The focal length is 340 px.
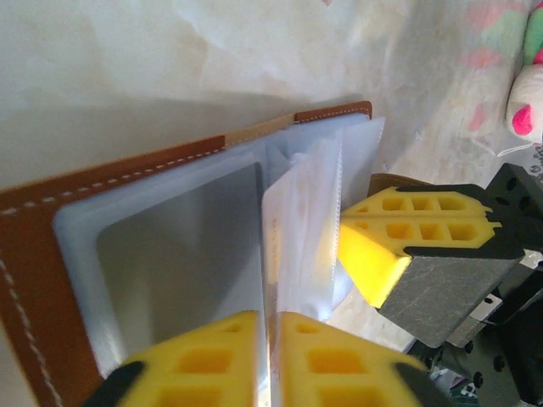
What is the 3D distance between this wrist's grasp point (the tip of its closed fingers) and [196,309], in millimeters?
27

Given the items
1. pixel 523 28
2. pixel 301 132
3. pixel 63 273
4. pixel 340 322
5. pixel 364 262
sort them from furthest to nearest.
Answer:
pixel 523 28 > pixel 340 322 > pixel 364 262 > pixel 301 132 > pixel 63 273

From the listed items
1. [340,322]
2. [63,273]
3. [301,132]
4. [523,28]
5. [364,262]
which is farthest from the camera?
[523,28]

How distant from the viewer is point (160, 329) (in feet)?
0.318

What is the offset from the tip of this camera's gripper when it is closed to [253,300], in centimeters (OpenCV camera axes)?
(-0.6, 0.2, 3.6)

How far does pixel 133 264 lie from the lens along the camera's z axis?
8.4cm

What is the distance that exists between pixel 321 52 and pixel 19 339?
13.3cm

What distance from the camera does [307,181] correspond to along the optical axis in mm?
111

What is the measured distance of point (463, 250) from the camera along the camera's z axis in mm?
122

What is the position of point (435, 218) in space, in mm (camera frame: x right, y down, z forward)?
(71, 5, 140)

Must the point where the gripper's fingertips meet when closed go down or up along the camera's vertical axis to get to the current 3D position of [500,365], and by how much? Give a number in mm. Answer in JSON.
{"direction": "down", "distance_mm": 31}

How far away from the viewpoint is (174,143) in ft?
0.307

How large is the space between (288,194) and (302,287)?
41 millimetres

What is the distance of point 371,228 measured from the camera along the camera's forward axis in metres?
0.141

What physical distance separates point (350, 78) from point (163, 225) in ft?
0.371

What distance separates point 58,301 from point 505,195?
18.4 cm

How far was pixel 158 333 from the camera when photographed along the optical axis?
0.317 ft

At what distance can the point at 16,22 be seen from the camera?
2.48 inches

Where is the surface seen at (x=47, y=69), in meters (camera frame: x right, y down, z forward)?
(-0.045, -0.028, 0.068)

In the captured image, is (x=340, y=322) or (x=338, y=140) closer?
(x=338, y=140)

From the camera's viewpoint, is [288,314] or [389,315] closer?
[288,314]

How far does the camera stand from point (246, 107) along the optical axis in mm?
111

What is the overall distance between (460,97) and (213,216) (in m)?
0.286

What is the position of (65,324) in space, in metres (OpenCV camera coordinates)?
(-0.045, 0.026, 0.074)

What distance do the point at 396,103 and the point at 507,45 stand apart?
314 millimetres

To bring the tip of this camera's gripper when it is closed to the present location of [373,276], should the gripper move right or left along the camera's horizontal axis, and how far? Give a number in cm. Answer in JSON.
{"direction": "right", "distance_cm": 4.4}

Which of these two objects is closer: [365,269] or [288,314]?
[288,314]
